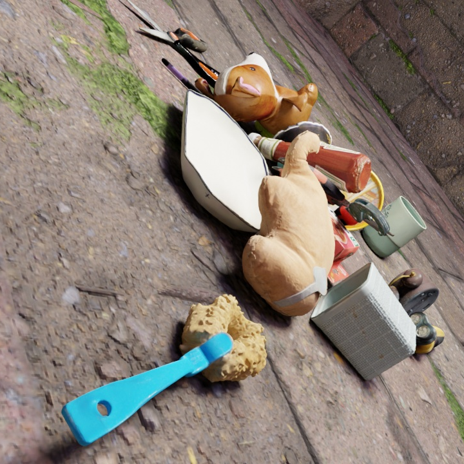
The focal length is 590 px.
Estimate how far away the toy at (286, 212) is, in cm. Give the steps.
Opposite edges: (314, 134), (276, 311)
Physical span: about 21.4 cm
Span in pixels = sqrt((314 - 276)^2 + (311 - 134)^2) = 181 px
Distance from the camera = focal length * physical span / span in pixels = 590 * 21.4 / 181 = 69.8 cm
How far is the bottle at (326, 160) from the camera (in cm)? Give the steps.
Opposite edges: (251, 132), (367, 181)
Physical span: about 19.3 cm
Span in pixels = sqrt((367 - 251)^2 + (181 - 132)^2) = 126 px
Distance from the camera = focal length * physical span / span in pixels = 590 * 19.3 / 126 = 90.4 cm
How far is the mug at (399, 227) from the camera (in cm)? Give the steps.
Opposite edges: (368, 246), (416, 210)
Physical span: about 12.2 cm
Span in pixels = sqrt((416 - 368)^2 + (246 - 210)^2) = 60 px
Distance from the camera = focal length * physical span / span in pixels = 590 * 12.2 / 60 = 120.0 cm
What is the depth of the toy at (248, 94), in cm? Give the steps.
Opposite edges: (195, 82), (318, 96)
Physical span: about 20.4 cm
Span in pixels = sqrt((318 - 195)^2 + (96 - 82)^2) = 124 px
Distance from the camera = focal length * physical span / span in pixels = 590 * 20.4 / 124 = 97.1 cm
